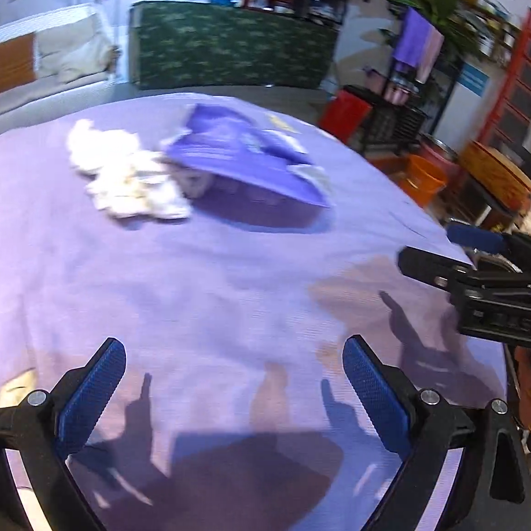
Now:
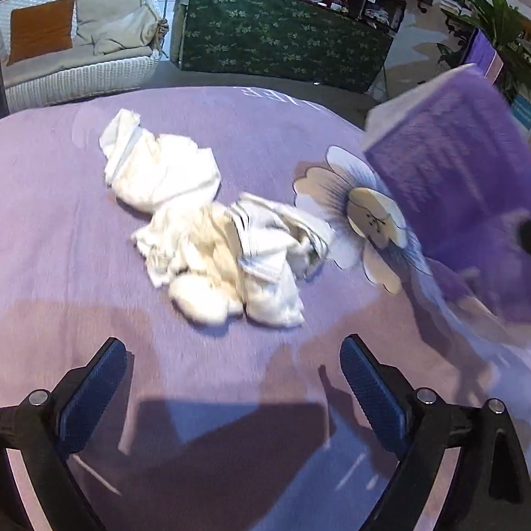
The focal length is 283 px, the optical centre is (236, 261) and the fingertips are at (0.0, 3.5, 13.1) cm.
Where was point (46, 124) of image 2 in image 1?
[27, 137]
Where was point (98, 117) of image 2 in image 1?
[70, 128]
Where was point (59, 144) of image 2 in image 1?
[38, 149]
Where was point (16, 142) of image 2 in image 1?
[6, 153]
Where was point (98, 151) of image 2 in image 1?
[74, 155]
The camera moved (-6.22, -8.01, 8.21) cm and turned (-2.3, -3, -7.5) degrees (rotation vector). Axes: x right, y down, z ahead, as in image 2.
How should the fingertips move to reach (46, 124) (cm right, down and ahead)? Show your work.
Match in image 1: (27, 137)
Lens distortion: too large to triangulate
Depth ≈ 18.4 cm
Right of the camera ≈ -16.6 cm
Down from the camera ≈ -12.1 cm
Offset = (right, down, depth) - fingertips = (-16.6, -12.1, 18.4) - (0.0, 3.5, 13.1) = (-16.6, -15.6, 5.3) cm
Between the fingers? no
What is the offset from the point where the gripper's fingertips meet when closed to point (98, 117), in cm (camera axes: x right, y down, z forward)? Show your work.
Match in image 1: (70, 128)
Lens distortion: too large to triangulate
Depth ≈ 20.0 cm
Right of the camera ≈ -11.9 cm
Down from the camera ≈ -12.5 cm
Offset = (right, down, depth) - fingertips = (-11.9, -12.5, 20.0) - (0.0, 3.5, 13.1) = (-11.9, -16.0, 6.9) cm
Between the fingers? no
